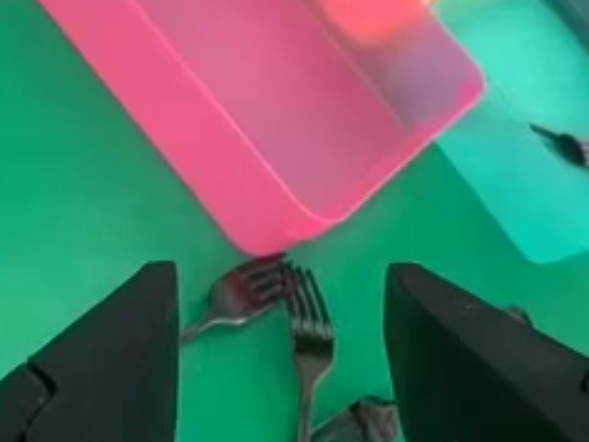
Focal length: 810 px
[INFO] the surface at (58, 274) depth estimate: 36.7cm
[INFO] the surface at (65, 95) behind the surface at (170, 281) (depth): 30.8cm
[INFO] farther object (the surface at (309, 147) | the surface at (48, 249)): the surface at (309, 147)
